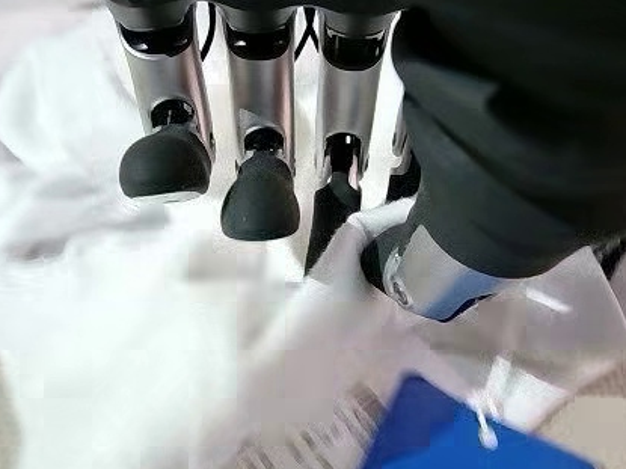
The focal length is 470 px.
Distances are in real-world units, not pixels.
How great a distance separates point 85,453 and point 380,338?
8.4 cm

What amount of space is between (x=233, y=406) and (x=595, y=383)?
9.8 centimetres

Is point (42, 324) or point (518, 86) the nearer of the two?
point (518, 86)

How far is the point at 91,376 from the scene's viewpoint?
127mm

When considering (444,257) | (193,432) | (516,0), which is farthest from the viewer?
(193,432)

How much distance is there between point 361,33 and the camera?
0.121 metres

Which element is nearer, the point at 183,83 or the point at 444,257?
the point at 444,257

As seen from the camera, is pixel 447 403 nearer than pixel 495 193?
No

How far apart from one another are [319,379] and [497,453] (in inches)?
1.86

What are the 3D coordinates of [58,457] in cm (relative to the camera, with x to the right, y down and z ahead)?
(-6.4, 5.7, 11.4)

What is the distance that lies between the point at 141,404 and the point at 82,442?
0.055 feet

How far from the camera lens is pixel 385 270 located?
115mm

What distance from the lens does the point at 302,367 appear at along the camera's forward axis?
12.5 cm

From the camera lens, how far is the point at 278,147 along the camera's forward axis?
0.136 meters

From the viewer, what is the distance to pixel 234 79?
133 mm

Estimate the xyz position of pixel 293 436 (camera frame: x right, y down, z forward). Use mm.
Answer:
(-5, 52, 118)

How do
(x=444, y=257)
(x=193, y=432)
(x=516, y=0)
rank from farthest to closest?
(x=193, y=432) > (x=444, y=257) > (x=516, y=0)

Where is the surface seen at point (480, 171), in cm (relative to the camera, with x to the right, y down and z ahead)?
(2.1, -0.8, 6.0)

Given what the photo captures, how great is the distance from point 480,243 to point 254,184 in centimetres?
6.5

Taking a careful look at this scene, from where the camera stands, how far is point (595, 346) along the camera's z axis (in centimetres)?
13.5

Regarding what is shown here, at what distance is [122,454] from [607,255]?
15.7 centimetres

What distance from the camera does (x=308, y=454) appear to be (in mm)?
115

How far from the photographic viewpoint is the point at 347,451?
11.6 cm
